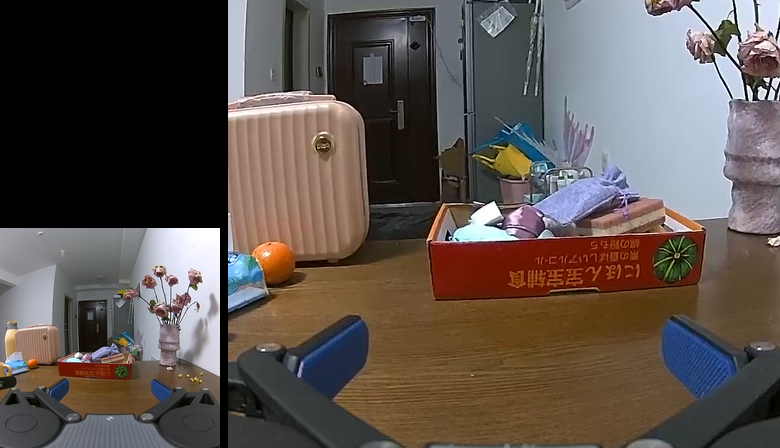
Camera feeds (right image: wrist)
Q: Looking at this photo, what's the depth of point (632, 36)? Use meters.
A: 1.697m
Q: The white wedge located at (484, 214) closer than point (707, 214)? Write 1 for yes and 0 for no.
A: 1
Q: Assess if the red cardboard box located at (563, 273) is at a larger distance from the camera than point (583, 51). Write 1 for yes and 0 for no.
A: 0
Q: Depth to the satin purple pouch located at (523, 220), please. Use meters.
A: 0.594m
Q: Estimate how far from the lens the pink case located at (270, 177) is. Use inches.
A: 23.6in
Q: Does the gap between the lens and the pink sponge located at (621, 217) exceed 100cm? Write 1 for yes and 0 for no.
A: 0
